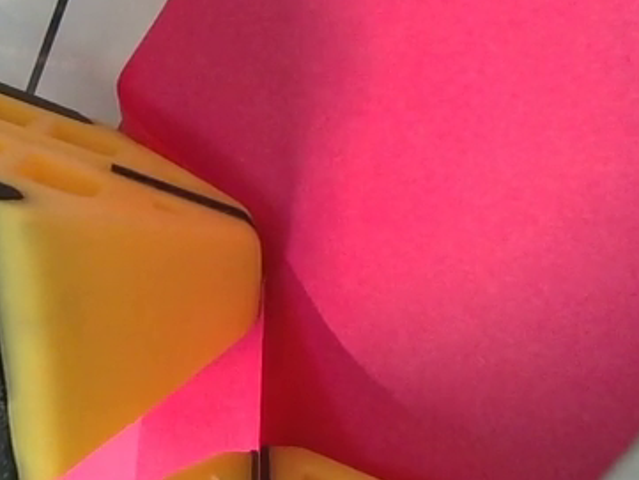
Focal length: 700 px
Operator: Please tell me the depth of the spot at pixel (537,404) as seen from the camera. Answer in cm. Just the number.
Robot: 7.8
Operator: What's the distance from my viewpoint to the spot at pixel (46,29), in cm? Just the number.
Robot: 14.6
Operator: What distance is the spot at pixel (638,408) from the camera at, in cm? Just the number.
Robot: 7.2
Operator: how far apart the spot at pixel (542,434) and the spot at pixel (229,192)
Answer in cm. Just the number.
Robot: 5.6
